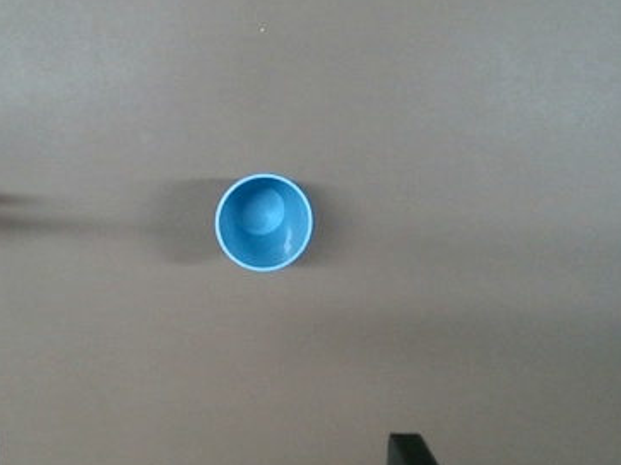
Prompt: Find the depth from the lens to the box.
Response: Not found.

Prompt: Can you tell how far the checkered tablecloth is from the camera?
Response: Not found.

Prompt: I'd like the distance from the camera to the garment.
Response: Garment not found.

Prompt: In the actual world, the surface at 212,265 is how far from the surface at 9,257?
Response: 19.7 cm.

